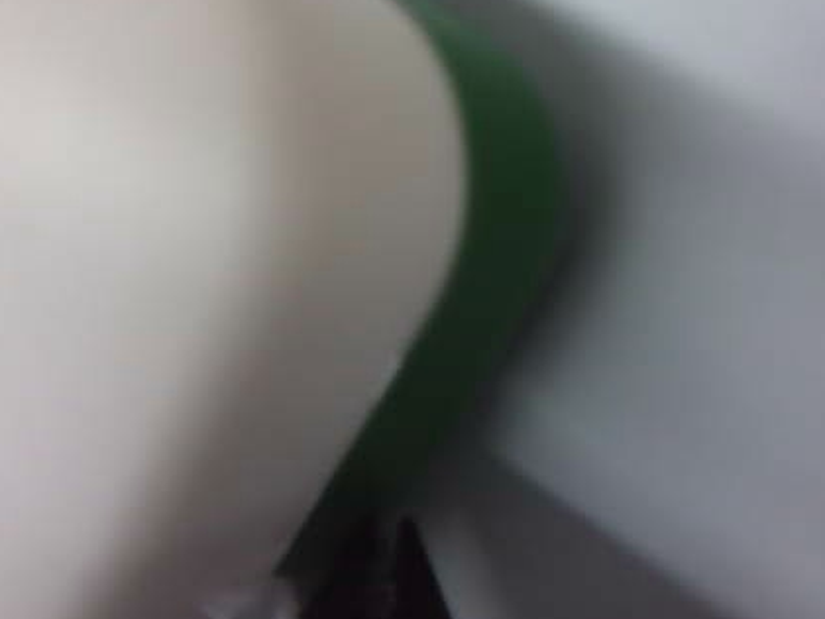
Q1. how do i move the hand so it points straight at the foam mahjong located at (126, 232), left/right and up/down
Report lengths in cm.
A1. Left 1.9 cm, then up 4.0 cm.

